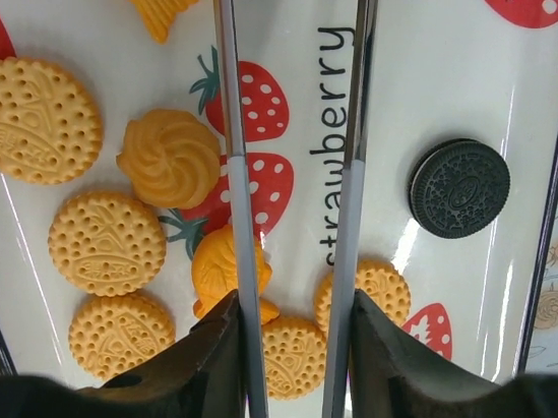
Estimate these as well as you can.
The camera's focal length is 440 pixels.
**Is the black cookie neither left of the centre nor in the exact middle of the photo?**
Yes.

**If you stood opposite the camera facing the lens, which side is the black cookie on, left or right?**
Left.

